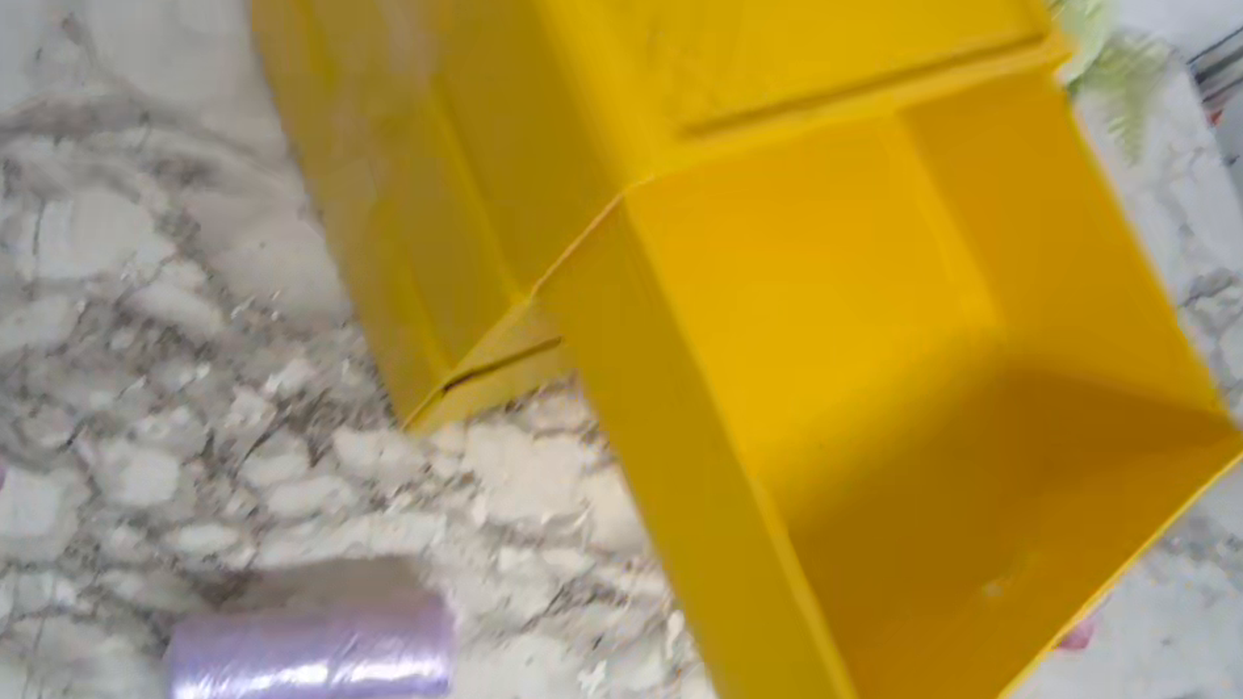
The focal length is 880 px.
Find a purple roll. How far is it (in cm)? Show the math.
Pixel: (251, 664)
Edge pixels: (169, 676), (454, 648)
Apparent size = √((454 - 169)² + (676 - 648)²) = 286 px
Actual size ≈ 9.9 cm
Distance from the camera = focal length · actual size / apparent size = 880 · 9.9 / 286 = 30.5 cm
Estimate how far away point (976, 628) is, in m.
0.231
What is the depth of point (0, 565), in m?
0.314
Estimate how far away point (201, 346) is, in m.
0.366
